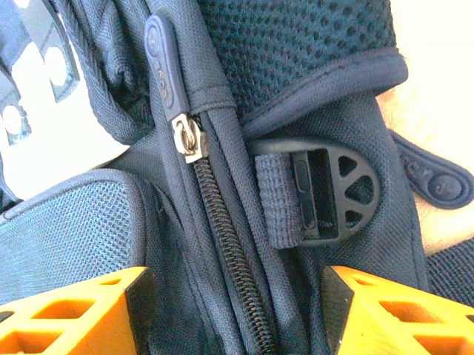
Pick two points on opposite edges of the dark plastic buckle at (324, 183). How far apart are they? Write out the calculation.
True span: about 3.0 cm
Edge pixels: (299, 138), (352, 234)
Apparent span = sqrt((352 - 299)^2 + (234 - 138)^2) = 110 px
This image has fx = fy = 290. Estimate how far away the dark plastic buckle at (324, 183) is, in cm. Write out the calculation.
Depth = focal length * true span / apparent span = 290 * 3.0 / 110 = 7.9 cm
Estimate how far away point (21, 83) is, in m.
0.138
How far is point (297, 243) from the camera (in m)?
0.080
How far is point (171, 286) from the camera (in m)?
0.097
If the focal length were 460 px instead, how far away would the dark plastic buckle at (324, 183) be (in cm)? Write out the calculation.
Depth = focal length * true span / apparent span = 460 * 3.0 / 110 = 12.5 cm
